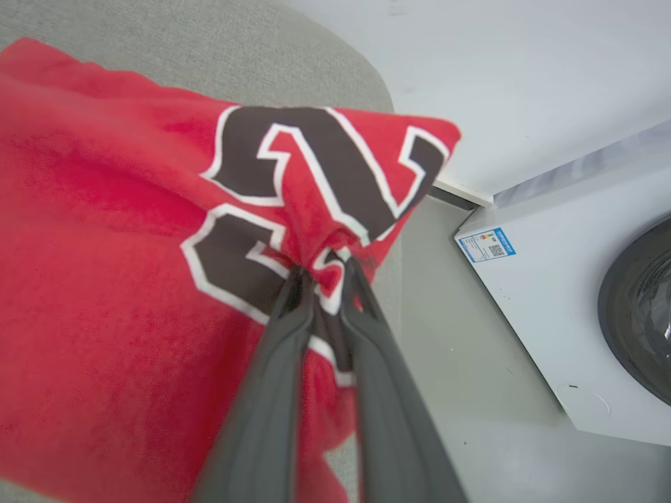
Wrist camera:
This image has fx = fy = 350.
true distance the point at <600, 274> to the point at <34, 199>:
76 centimeters
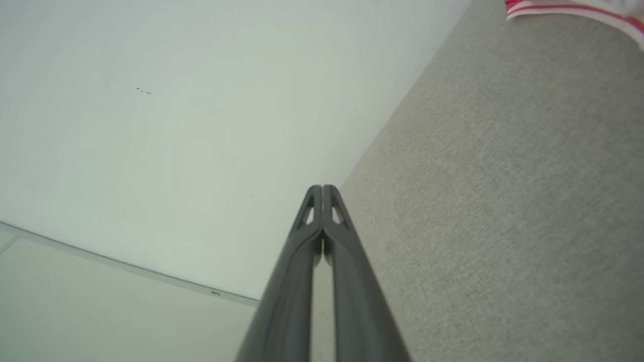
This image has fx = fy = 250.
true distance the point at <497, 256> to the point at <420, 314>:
8 centimeters
